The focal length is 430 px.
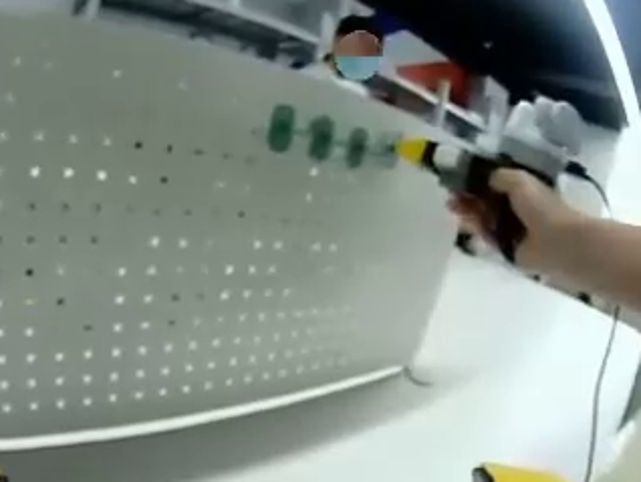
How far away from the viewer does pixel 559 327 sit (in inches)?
47.38

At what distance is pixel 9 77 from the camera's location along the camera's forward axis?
0.218 metres

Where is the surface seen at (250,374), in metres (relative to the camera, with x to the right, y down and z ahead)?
(-0.074, 0.146, 0.452)

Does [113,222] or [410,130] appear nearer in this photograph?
[113,222]

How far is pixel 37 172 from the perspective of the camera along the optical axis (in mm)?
253

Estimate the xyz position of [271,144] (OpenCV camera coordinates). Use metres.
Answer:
(-0.043, -0.087, 0.378)

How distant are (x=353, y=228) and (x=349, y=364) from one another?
7.85 inches

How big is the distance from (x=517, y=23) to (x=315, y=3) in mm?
1998

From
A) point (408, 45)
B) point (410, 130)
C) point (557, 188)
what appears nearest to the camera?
point (557, 188)

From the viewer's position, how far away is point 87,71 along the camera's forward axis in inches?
10.02

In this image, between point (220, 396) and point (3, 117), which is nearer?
point (3, 117)

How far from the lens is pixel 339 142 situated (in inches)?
17.02

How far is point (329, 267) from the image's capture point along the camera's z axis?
479 mm

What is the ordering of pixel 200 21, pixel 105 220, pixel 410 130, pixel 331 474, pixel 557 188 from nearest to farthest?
pixel 105 220 < pixel 557 188 < pixel 331 474 < pixel 410 130 < pixel 200 21

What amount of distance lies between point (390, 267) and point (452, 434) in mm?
243

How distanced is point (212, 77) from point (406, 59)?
4.246m

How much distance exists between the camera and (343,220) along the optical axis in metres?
0.472

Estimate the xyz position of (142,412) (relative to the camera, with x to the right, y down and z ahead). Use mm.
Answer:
(-171, 169, 371)

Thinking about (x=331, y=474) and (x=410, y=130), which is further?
(x=410, y=130)

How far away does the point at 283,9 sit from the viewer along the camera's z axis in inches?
122.56

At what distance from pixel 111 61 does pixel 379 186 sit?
322mm

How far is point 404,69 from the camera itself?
398.0 cm

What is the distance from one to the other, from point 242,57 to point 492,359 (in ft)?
2.483
